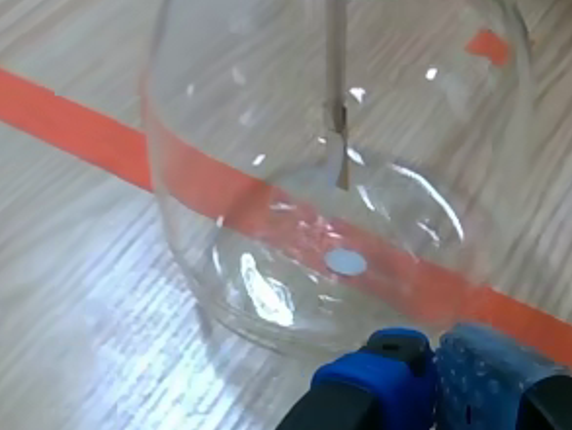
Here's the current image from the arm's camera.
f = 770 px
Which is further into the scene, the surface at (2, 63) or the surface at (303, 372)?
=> the surface at (2, 63)
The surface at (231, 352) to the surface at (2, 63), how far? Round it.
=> 15 centimeters
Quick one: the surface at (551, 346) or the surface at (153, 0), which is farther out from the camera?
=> the surface at (153, 0)
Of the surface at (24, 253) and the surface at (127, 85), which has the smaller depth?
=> the surface at (24, 253)
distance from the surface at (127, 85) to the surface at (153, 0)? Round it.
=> 5 centimeters
